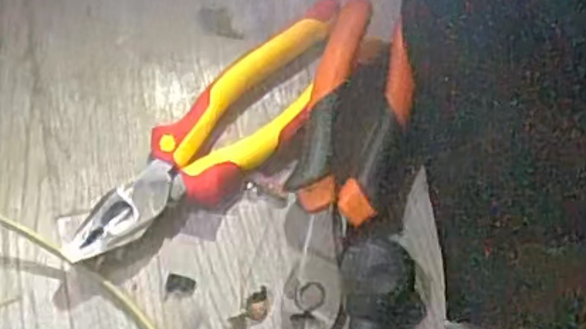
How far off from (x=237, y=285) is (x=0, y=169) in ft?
0.48

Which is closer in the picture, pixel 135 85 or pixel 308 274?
pixel 308 274

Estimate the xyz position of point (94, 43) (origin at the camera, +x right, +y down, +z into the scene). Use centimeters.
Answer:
(-11.4, -7.0, 46.8)

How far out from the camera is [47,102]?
0.46m

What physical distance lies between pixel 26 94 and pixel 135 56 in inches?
2.60

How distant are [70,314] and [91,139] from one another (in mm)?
96

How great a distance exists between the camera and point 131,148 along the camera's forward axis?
1.479 feet

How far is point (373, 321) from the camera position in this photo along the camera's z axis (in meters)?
0.42

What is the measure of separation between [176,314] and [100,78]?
0.14 metres

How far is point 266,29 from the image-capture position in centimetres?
47.0

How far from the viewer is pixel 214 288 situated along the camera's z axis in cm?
42.6

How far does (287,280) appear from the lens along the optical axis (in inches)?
16.63

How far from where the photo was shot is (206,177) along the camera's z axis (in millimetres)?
427

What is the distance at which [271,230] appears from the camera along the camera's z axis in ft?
1.42

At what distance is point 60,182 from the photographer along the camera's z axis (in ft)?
1.47

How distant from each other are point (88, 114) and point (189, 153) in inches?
2.81

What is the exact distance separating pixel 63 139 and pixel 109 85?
39mm

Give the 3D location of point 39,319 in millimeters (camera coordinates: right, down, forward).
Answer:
(-132, 81, 426)

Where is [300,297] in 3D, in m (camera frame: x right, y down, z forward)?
(0.004, 0.069, 0.415)
